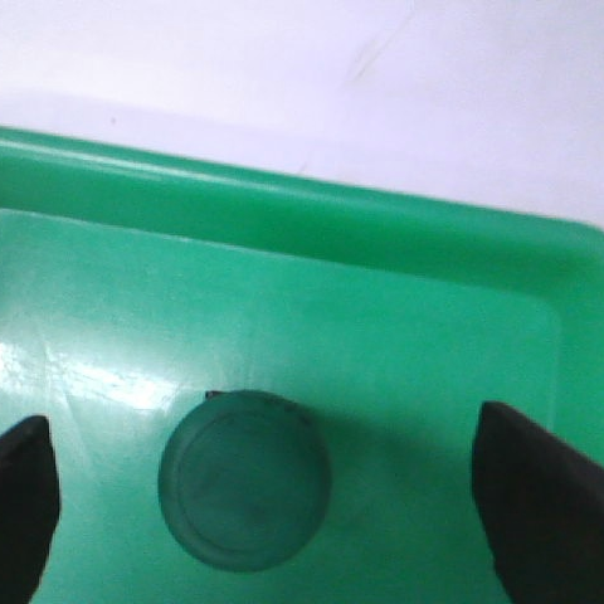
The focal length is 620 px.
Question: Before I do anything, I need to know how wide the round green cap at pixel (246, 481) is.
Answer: About 1.6in.

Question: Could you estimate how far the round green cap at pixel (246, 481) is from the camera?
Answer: About 5.6in.

